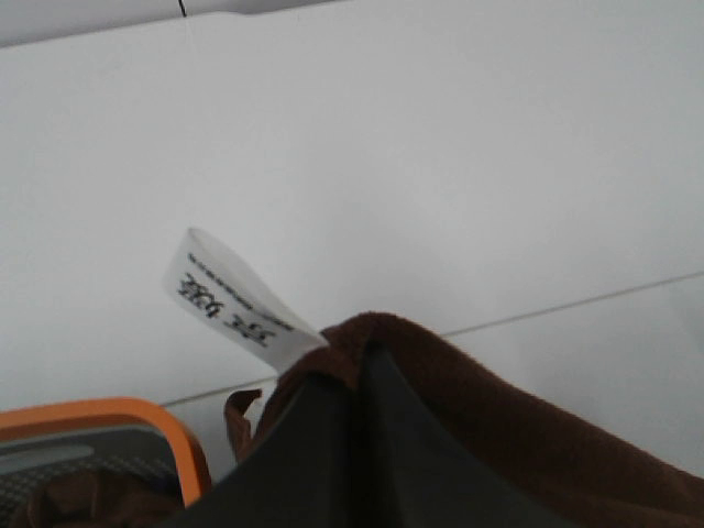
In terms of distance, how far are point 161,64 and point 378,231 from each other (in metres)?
0.414

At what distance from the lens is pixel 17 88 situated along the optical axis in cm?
74.2

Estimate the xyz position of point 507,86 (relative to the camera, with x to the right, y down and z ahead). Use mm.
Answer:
(204, -199, 707)

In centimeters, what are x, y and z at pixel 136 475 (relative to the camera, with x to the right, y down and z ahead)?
(-14.6, 16.2, 37.6)

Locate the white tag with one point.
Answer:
(237,301)

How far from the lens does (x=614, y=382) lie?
48.3 cm

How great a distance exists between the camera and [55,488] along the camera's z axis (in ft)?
1.176

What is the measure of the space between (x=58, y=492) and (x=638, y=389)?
459mm

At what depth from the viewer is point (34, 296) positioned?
556 mm

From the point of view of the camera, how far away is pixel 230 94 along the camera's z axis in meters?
0.721

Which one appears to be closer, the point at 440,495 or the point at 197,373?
the point at 440,495

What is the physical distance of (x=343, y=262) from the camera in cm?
56.5

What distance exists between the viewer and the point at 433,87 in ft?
2.334

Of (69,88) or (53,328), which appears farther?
(69,88)

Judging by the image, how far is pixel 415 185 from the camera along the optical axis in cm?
61.9

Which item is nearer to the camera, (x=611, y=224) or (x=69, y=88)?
(x=611, y=224)

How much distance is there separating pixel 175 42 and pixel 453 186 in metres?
0.462

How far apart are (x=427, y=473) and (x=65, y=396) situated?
0.514 metres
